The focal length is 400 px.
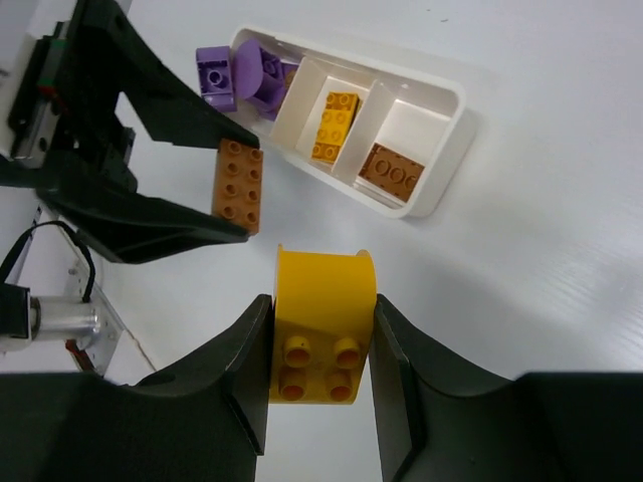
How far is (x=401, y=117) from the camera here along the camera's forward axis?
13.29 inches

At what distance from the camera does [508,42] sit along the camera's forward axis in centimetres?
29.6

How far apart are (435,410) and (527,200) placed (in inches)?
10.16

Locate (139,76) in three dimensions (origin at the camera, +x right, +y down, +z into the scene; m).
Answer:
(-0.107, -0.095, 0.221)

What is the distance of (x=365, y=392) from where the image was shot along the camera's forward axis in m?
0.34

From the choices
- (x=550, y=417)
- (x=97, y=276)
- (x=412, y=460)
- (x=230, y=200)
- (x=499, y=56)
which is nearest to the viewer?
(x=550, y=417)

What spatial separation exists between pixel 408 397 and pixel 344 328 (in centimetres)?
5.2

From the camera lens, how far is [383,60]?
1.178 feet

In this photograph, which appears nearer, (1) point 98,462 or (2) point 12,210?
(1) point 98,462

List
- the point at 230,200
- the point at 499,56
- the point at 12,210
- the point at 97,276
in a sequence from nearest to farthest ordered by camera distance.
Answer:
1. the point at 230,200
2. the point at 499,56
3. the point at 97,276
4. the point at 12,210

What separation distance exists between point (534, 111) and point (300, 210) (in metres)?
0.22

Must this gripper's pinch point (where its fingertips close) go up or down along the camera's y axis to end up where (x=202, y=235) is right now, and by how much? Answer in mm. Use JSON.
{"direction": "up", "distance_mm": 28}

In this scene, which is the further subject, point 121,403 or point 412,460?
point 412,460

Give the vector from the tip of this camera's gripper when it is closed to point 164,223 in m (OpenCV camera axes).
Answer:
(-0.087, -0.034, 0.066)

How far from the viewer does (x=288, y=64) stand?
407mm

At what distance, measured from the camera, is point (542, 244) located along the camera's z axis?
0.27m

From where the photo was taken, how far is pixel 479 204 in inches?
11.67

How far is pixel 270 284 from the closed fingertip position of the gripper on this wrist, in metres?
0.27

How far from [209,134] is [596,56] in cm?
26.5

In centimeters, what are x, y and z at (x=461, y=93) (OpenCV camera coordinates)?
(8.5, -9.7, 25.0)

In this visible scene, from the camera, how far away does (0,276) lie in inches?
20.47

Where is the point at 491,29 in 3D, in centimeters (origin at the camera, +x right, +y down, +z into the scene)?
(12.7, -16.8, 30.4)

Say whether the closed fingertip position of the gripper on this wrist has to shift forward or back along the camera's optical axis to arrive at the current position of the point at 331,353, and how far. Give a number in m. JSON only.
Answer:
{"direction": "back", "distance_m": 0.019}

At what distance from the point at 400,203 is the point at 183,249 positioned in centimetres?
17.2

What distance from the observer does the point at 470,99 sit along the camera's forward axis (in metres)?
0.31

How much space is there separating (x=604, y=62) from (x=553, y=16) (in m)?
0.05

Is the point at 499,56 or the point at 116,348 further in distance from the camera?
the point at 116,348
